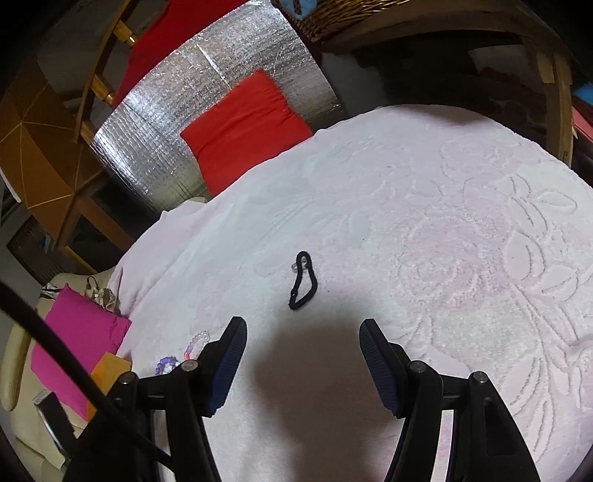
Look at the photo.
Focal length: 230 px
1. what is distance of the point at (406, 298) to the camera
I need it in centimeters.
17.9
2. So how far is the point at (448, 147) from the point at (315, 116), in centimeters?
68.6
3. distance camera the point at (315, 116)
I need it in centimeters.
78.4
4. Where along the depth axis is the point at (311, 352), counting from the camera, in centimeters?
19.3
